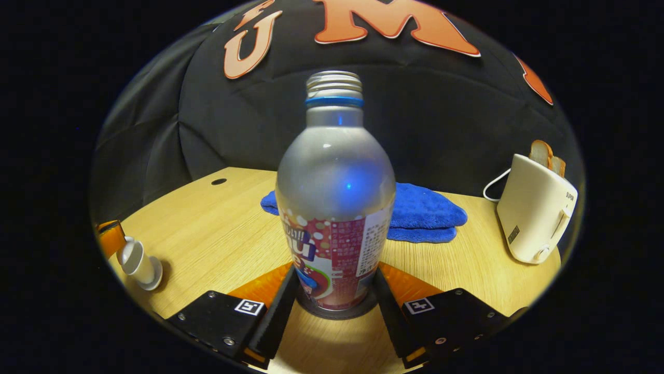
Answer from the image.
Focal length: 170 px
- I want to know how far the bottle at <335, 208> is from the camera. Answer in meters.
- 0.064 m
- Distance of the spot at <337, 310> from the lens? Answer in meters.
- 0.134 m
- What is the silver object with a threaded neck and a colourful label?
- A metal bottle
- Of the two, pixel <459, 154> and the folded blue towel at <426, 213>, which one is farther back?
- Pixel <459, 154>
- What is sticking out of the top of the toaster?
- Slices of bread
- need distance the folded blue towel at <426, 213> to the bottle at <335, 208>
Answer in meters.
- 0.241 m
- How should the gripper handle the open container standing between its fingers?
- Grip it gently around the body and keep it upright, since it has no cap and anything inside could spill.
